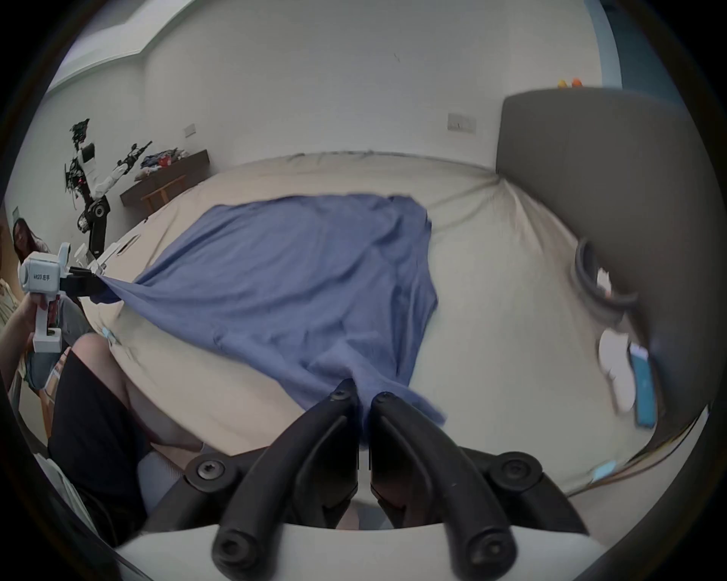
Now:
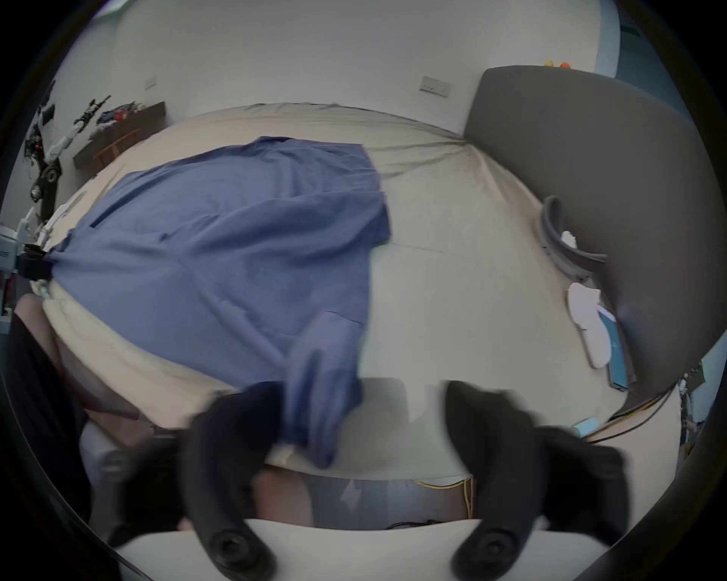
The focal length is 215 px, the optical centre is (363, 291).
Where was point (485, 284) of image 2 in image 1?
[520, 348]
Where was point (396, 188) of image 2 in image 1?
[442, 256]
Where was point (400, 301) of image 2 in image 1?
[448, 373]
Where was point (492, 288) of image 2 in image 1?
[526, 350]
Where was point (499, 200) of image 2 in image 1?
[535, 249]
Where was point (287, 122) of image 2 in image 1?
[332, 180]
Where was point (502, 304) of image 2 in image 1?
[534, 365]
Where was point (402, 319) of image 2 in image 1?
[450, 388]
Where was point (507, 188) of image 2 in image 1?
[542, 230]
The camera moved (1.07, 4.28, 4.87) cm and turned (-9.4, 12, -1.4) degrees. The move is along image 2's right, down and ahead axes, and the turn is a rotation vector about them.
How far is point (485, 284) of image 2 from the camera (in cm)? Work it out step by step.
Same point in image 1: (520, 348)
Lens distortion: too large to triangulate
Depth ≈ 20.7 cm
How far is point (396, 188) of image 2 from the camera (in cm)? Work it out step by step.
Same point in image 1: (442, 256)
Lens distortion: too large to triangulate
Depth ≈ 29.4 cm
